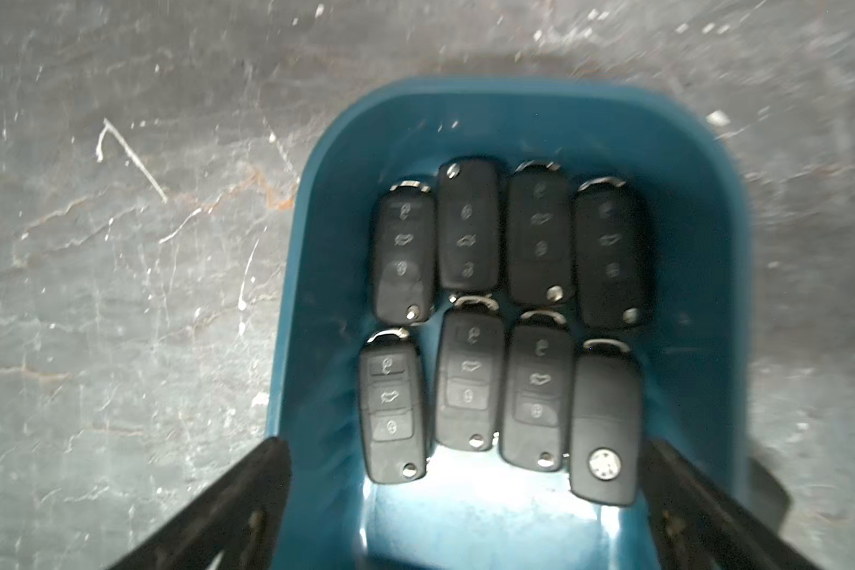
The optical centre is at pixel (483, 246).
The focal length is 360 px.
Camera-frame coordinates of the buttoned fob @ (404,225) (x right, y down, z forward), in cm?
[-3.3, -1.0, 18.3]
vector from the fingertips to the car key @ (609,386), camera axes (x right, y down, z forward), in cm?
[6.4, 1.0, 7.2]
